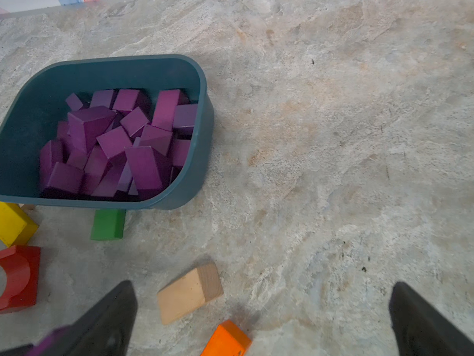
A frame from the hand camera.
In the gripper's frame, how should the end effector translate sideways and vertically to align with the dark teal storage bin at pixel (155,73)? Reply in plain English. The in-plane displacement from the gripper axis to the dark teal storage bin at pixel (155,73) amounts to 5.4 inches left and 0.9 inches up.
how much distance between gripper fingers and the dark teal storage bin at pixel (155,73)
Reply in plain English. The gap from the gripper tips to the dark teal storage bin is around 11.4 inches.
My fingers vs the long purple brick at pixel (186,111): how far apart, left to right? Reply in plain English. I need to move sideways to line up with the long purple brick at pixel (186,111), and the move is 3.9 inches left.
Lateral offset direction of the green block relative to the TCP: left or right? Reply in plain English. In the photo, the green block is found to the left of the gripper.
